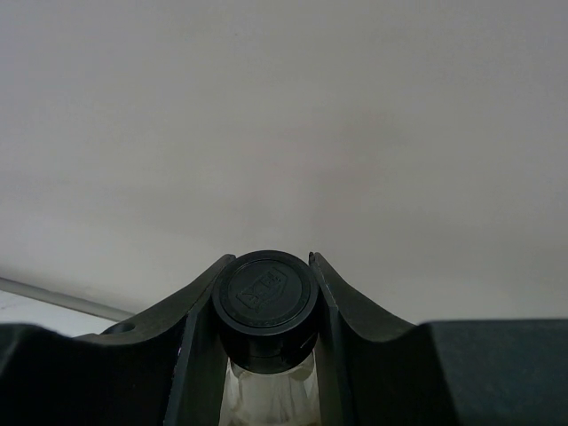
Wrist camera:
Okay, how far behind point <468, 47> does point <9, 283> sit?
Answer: 0.451 m.
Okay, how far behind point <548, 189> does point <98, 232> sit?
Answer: 0.206 m.
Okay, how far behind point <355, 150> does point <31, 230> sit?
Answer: 0.228 m.
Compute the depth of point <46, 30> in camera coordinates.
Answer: 0.304 m.
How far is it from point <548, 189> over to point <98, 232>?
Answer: 0.513 m.
